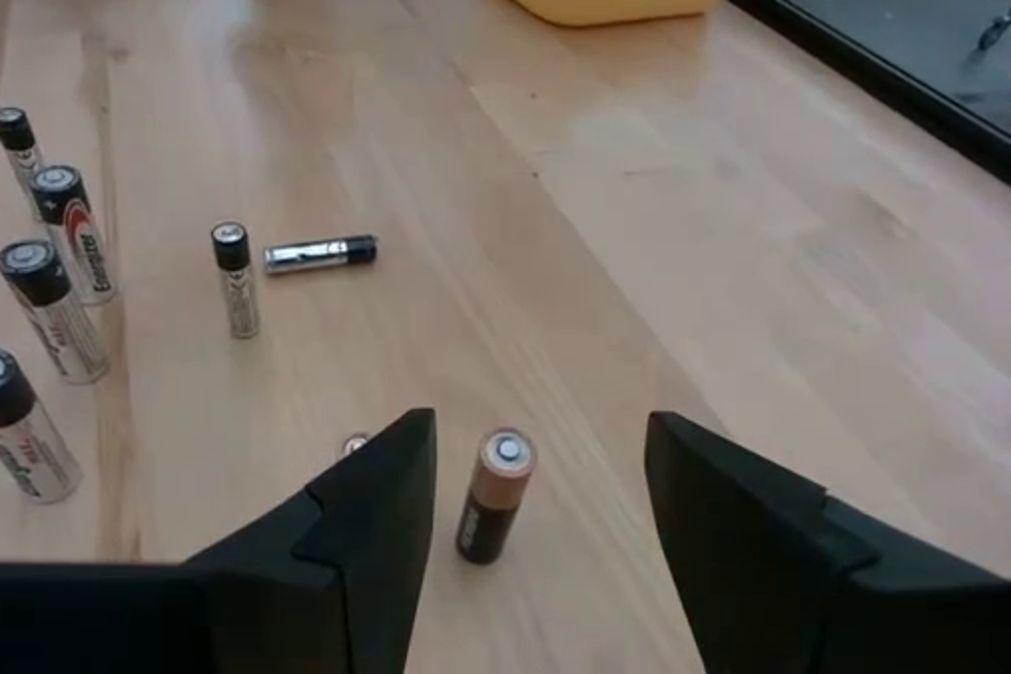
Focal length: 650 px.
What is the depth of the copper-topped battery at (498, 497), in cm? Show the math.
Actual size ≈ 1.3 cm
Edges: (468, 487), (519, 505)
Size in pixels = √((519 - 468)² + (505 - 487)²) = 54 px
Depth = focal length × actual size / size in pixels = 650 × 1.3 / 54 = 15.6 cm
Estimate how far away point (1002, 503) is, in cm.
22.4
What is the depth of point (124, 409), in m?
0.199
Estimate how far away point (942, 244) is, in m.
0.337
